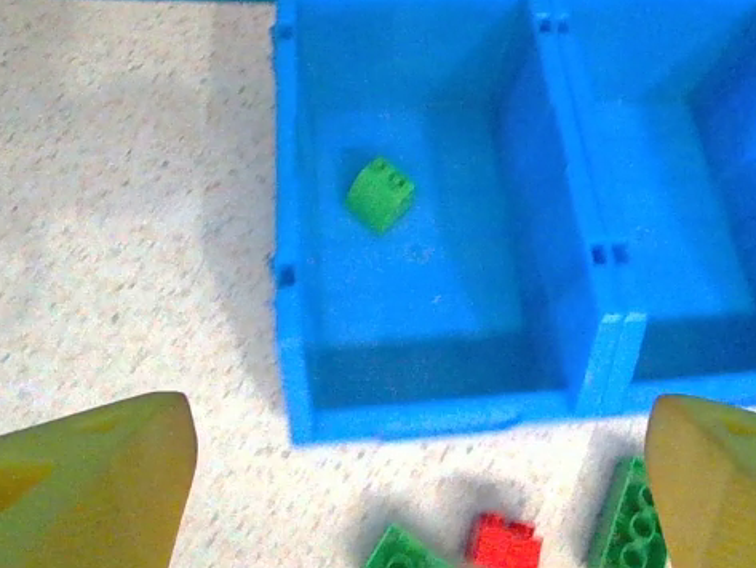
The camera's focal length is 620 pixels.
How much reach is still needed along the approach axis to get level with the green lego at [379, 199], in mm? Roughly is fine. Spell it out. Two hundred seventy-four millimetres
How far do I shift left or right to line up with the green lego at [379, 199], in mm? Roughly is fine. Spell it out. Left: twenty-five millimetres
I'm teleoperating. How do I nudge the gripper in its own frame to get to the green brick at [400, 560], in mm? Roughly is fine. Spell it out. Left: eight millimetres, down: two hundred twenty-seven millimetres and forward: one hundred twenty-five millimetres
